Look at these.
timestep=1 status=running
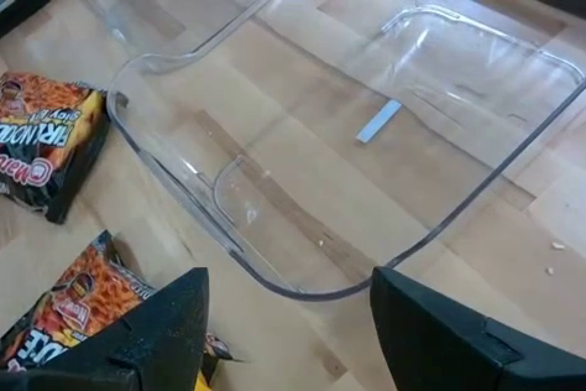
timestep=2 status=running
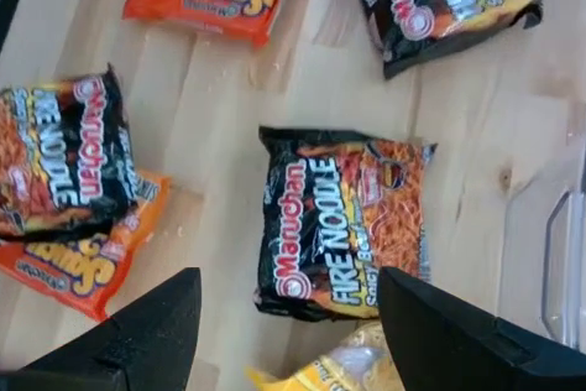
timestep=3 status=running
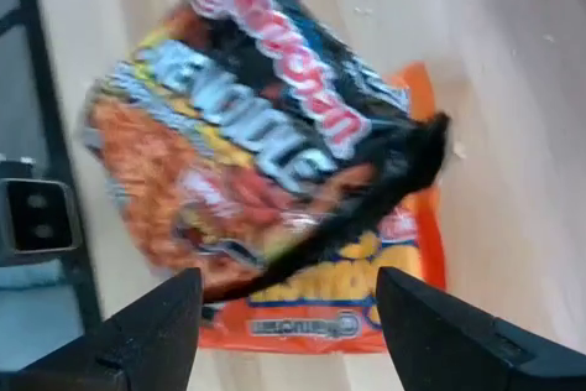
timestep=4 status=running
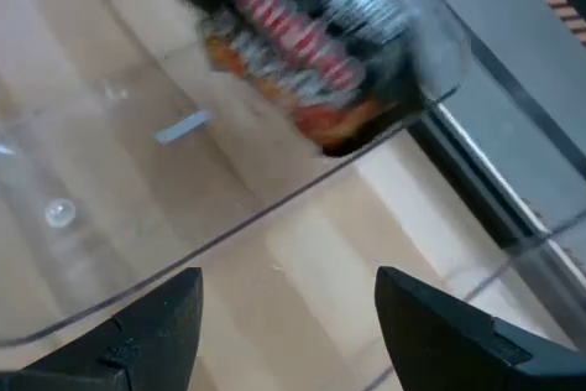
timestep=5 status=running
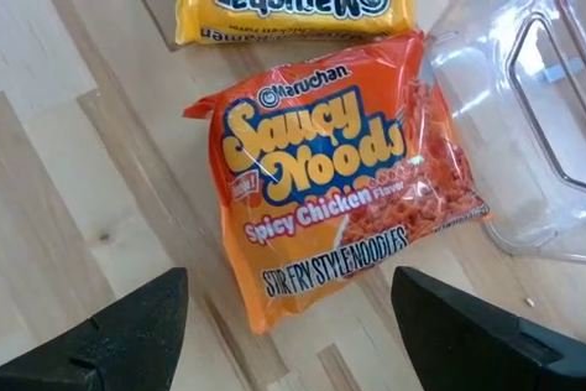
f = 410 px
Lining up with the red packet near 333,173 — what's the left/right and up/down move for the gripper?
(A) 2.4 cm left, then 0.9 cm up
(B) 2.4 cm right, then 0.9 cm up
B
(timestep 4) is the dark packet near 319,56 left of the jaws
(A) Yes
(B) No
B
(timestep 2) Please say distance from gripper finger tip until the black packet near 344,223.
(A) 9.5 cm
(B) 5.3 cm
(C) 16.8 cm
C
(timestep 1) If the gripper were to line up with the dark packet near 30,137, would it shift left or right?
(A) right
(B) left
B
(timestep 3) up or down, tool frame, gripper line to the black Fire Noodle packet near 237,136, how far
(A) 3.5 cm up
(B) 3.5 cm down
A
